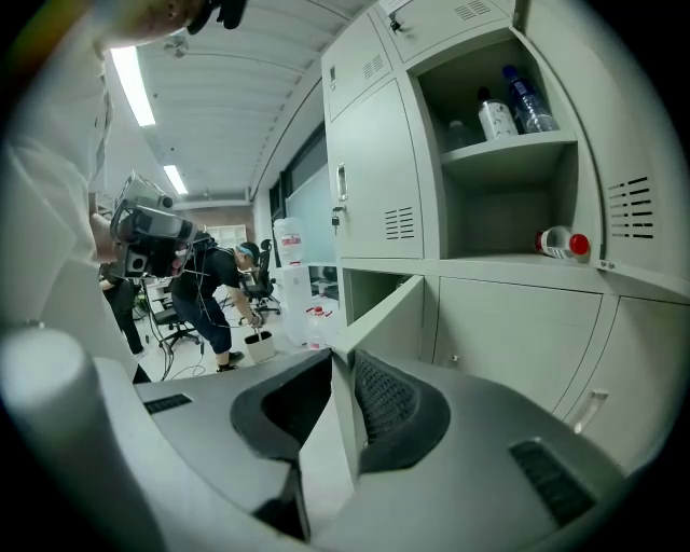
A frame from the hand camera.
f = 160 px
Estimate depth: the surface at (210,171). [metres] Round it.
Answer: About 2.50 metres
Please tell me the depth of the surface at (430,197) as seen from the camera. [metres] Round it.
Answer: About 0.26 metres
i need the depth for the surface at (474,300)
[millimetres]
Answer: About 224 millimetres
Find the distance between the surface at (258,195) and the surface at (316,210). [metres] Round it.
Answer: About 2.52 metres
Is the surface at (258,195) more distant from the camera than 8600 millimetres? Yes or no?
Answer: No
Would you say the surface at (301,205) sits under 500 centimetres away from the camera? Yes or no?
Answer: Yes
